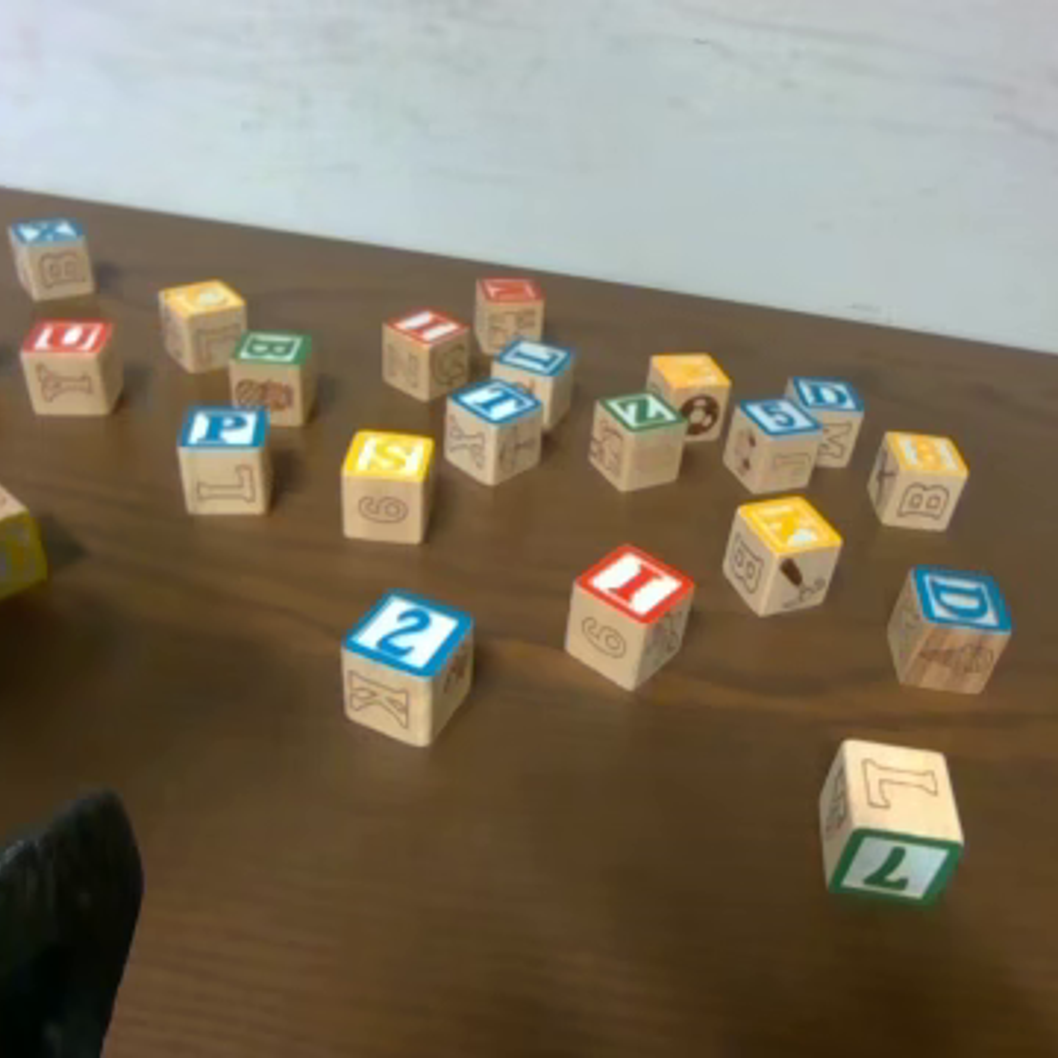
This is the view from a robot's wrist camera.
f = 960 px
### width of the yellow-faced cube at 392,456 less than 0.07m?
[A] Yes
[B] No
[A] Yes

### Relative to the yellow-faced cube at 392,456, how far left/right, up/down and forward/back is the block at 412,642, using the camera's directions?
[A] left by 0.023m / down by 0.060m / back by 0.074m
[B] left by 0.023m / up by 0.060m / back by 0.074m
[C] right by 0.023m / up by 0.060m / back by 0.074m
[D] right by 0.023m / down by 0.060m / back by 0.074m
[D] right by 0.023m / down by 0.060m / back by 0.074m

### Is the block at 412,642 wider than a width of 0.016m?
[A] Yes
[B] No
[A] Yes

